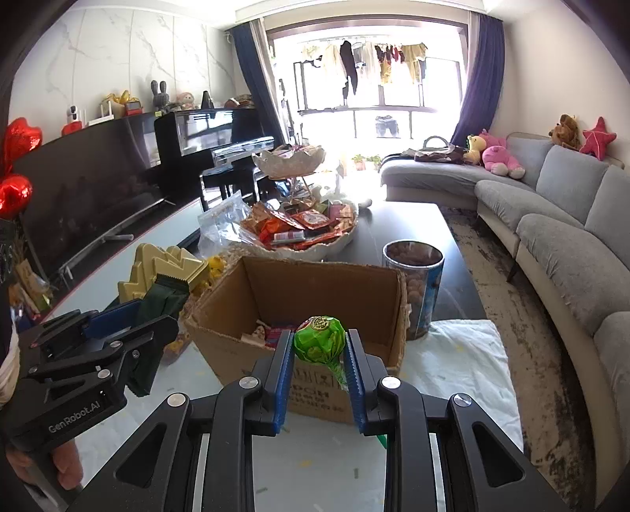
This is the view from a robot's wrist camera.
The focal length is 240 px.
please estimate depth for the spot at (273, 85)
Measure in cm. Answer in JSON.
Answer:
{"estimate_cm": 205}
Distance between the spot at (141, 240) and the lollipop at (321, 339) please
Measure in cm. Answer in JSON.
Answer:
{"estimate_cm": 144}
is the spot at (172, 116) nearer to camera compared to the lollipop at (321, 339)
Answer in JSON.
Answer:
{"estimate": false}
